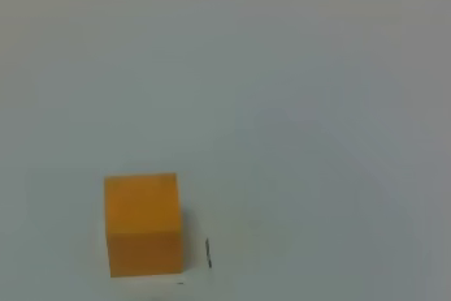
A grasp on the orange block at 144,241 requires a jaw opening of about 3.9 centimetres.
